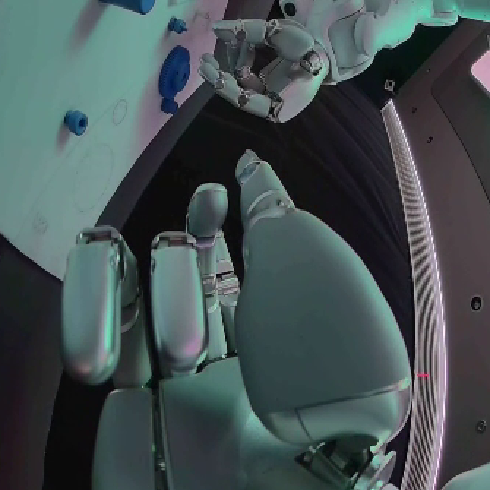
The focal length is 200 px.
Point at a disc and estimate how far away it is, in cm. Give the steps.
Location: (174, 72)
Edge pixels: (165, 97), (185, 48)
Size in the image = √((185 − 165)² + (97 − 48)²) = 53 px
True size ≈ 5.7 cm
Distance from the camera = focal length × true size ÷ size in the image = 200 × 5.7 ÷ 53 = 21.5 cm
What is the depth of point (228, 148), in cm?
77.5
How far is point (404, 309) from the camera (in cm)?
106.2
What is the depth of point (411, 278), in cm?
121.8
